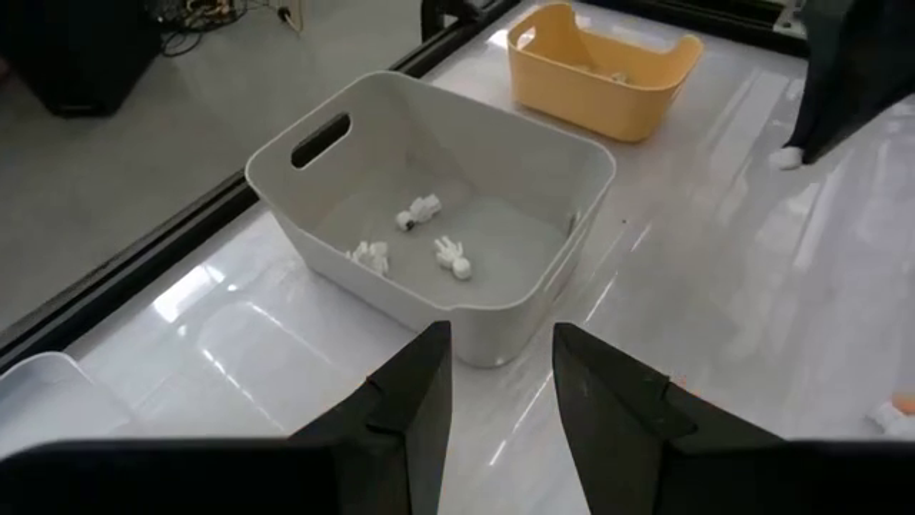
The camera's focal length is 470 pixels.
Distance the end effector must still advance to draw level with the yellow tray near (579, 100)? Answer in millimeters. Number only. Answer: 314
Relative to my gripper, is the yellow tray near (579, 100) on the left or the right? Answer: right
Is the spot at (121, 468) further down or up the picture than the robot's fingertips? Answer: down
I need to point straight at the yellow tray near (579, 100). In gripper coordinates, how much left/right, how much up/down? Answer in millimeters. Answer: 88 right / 50 up
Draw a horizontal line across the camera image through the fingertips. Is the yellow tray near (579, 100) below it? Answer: no
